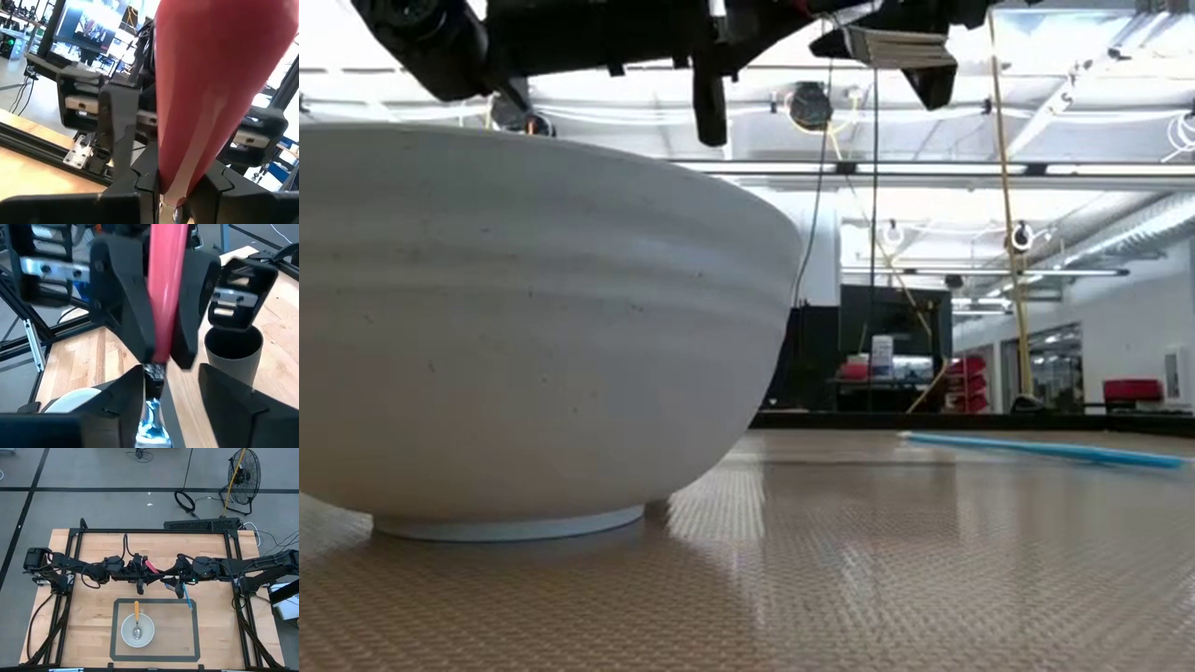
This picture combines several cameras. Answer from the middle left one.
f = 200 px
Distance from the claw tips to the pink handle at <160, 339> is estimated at 0.024 m.
